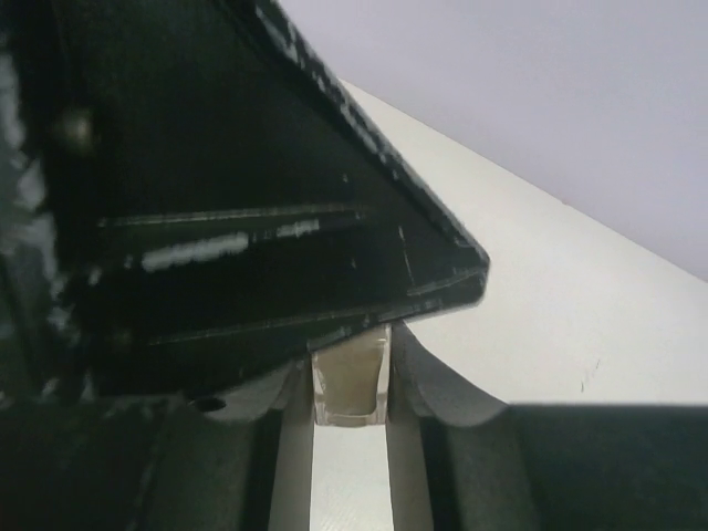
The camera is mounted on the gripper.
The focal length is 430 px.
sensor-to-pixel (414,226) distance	3.4 in
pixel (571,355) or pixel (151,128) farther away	pixel (571,355)
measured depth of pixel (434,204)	3.4 in
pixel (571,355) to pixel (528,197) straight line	10.2 in
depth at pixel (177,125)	2.7 in
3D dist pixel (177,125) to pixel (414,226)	1.8 in
